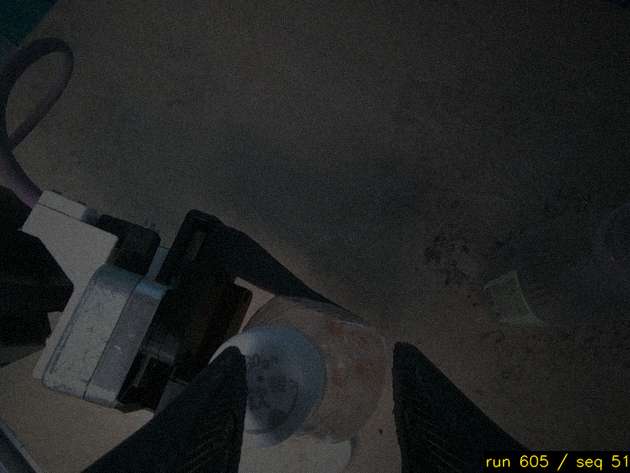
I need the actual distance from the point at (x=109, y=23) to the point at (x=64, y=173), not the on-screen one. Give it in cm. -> 20.9 cm.
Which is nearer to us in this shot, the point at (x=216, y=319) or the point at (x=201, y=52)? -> The point at (x=216, y=319).
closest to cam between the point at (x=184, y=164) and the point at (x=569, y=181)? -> The point at (x=569, y=181).
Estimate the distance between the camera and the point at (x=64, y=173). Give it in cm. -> 44.7 cm.
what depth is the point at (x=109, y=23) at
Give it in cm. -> 49.2 cm.
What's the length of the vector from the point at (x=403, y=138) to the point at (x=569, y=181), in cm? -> 15.8 cm.
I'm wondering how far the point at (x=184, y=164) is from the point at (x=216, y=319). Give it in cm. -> 27.2 cm.
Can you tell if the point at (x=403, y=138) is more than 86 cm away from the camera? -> No.
